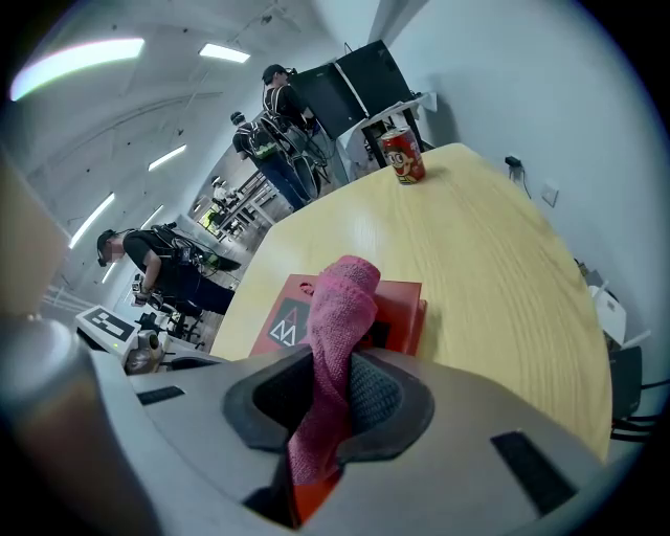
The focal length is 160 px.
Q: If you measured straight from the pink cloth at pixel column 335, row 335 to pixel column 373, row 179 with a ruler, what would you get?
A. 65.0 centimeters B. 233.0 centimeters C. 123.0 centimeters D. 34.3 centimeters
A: D. 34.3 centimeters
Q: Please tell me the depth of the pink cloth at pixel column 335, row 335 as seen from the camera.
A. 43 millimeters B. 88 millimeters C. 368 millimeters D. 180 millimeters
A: B. 88 millimeters
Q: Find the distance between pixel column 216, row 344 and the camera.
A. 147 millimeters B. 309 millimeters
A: B. 309 millimeters
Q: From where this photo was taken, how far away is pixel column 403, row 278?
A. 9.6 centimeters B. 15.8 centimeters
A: B. 15.8 centimeters
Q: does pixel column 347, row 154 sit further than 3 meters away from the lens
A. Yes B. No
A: B. No
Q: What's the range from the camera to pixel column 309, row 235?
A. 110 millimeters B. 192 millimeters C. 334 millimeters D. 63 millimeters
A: C. 334 millimeters
